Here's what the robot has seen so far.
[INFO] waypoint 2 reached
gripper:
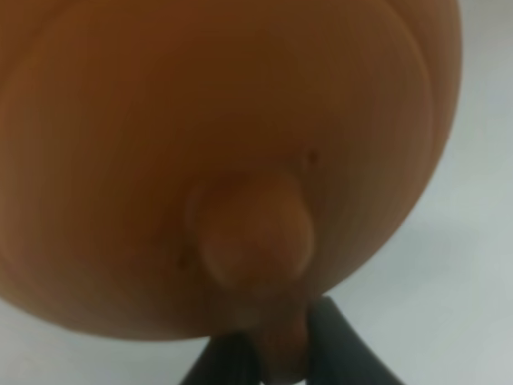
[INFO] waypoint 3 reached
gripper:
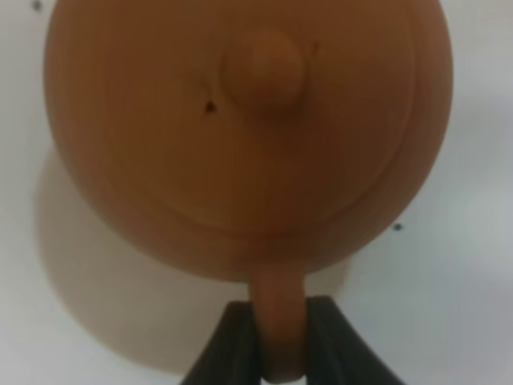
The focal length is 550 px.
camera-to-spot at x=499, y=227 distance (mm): 221
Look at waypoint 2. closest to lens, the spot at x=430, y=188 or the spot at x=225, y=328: spot at x=225, y=328
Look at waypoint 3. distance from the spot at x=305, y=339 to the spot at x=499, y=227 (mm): 145
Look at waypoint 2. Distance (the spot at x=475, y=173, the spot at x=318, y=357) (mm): 106
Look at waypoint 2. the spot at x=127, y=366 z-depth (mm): 178
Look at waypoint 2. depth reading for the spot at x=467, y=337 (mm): 230
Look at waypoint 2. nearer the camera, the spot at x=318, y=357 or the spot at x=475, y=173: spot at x=318, y=357
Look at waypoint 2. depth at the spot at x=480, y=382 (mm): 254
